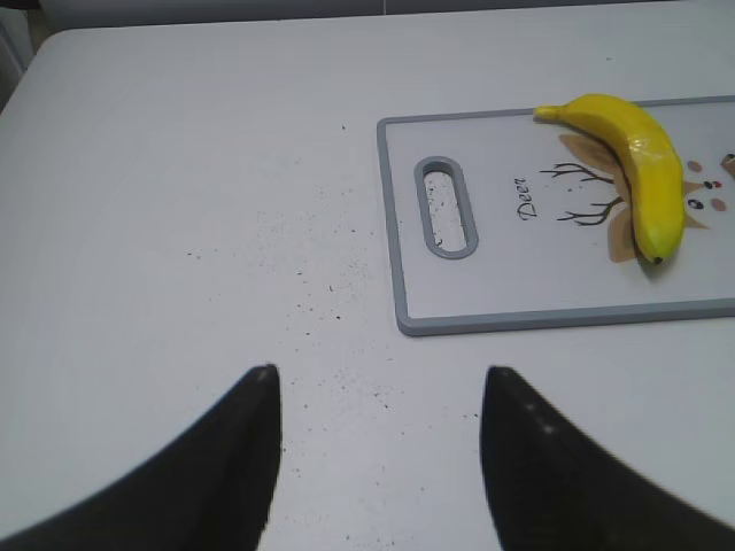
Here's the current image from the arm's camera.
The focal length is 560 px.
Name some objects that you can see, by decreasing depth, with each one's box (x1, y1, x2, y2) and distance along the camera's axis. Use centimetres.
1. gray cutting board: [378, 98, 735, 335]; 43.3 cm
2. yellow banana: [534, 94, 686, 264]; 41.9 cm

